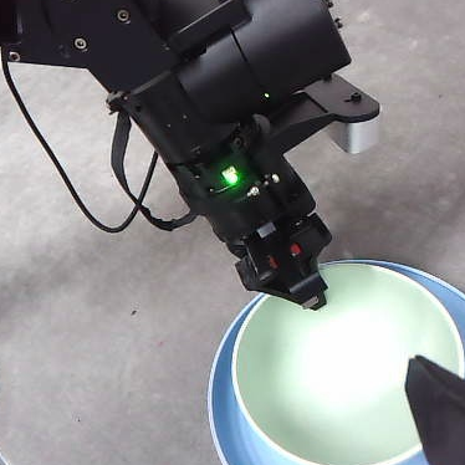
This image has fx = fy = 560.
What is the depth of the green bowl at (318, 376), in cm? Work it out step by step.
Real size ≈ 13.3 cm
Edge pixels: (291, 456), (398, 274)
Size in the image = √((398 - 291)² + (456 - 274)²) = 211 px
Depth = focal length × real size / size in the image = 560 × 13.3 / 211 = 35.3 cm
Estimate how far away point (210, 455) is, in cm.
39.6
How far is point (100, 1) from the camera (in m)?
0.238
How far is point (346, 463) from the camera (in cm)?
33.8
